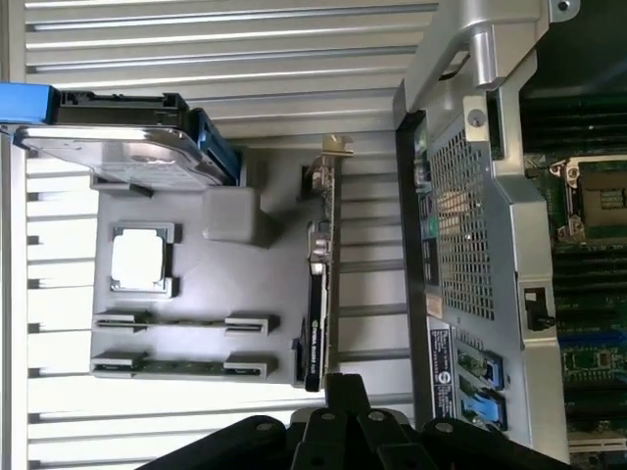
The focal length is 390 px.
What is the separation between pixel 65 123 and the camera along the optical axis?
0.648 ft

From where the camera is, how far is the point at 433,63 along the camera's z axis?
231 millimetres

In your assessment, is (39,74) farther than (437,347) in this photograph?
Yes

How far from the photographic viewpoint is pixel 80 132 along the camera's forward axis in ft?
0.654

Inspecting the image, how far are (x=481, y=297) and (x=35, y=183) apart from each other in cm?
38.8

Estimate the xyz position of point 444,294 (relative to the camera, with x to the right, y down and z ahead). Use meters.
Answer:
(0.096, 0.040, 0.281)

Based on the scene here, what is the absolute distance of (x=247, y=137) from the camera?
0.357 m

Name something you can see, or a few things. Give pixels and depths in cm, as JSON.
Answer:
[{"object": "hard drive", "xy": [117, 147], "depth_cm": 21.2}, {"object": "grey fixture", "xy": [197, 295], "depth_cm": 33.8}, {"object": "processor chip", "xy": [143, 258], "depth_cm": 32.7}, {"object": "ram", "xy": [181, 366], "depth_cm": 32.7}, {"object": "larger green card", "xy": [319, 285], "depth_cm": 26.6}]

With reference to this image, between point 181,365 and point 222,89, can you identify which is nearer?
point 181,365

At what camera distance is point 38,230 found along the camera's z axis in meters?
0.351

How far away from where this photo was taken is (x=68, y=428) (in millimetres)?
339

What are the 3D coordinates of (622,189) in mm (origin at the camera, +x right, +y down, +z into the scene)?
(268, -43, 330)

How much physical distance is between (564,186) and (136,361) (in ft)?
1.289

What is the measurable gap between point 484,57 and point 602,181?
220 mm

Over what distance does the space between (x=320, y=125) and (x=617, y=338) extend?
1.033 ft

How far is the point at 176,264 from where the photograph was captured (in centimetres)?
34.0

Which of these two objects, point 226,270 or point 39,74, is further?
point 39,74

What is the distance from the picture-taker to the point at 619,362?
322 mm
